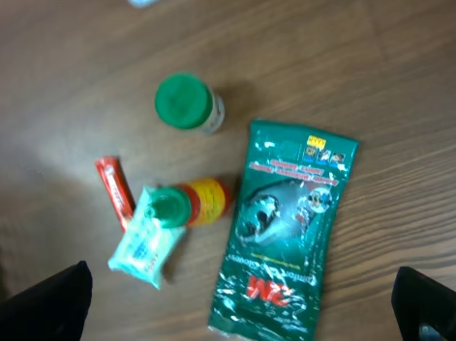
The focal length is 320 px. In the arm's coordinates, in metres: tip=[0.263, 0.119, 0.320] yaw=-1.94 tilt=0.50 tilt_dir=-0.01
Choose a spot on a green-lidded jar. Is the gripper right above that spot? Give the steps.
Green-lidded jar: pixel (188, 103)
Going straight down, the gripper lands at: (289, 203)
Offset right in the picture ≈ -0.115 m
Offset up in the picture ≈ 0.119 m
Picture right, in the arm's axes = (cos(yaw), sin(yaw)) = (cos(-1.94), sin(-1.94)) = (-0.361, -0.933)
Picture up, in the arm's axes = (-sin(yaw), cos(yaw)) = (0.933, -0.361)
Move = offset right × picture right + offset up × picture up = -0.115 × (-0.361, -0.933) + 0.119 × (0.933, -0.361) = (0.153, 0.064) m
New position = tip + move = (0.263, 0.119) + (0.153, 0.064) = (0.416, 0.183) m
Length of the move = √(0.153² + 0.064²) = 0.166 m
Lined up (within 0.02 m)? 0.166 ≥ 0.02, so no
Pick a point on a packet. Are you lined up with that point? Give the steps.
Packet: pixel (299, 156)
Going straight down, the gripper lands at: (289, 203)
Offset right in the picture ≈ 0.012 m
Offset up in the picture ≈ 0.060 m
Picture right, in the arm's axes = (cos(yaw), sin(yaw)) = (cos(-1.94), sin(-1.94)) = (-0.361, -0.933)
Picture up, in the arm's axes = (-sin(yaw), cos(yaw)) = (0.933, -0.361)
Move = offset right × picture right + offset up × picture up = 0.012 × (-0.361, -0.933) + 0.060 × (0.933, -0.361) = (0.052, -0.033) m
New position = tip + move = (0.263, 0.119) + (0.052, -0.033) = (0.315, 0.086) m
Length of the move = √(0.052² + (-0.033)²) = 0.062 m
Lined up (within 0.02 m)? 0.062 ≥ 0.02, so no
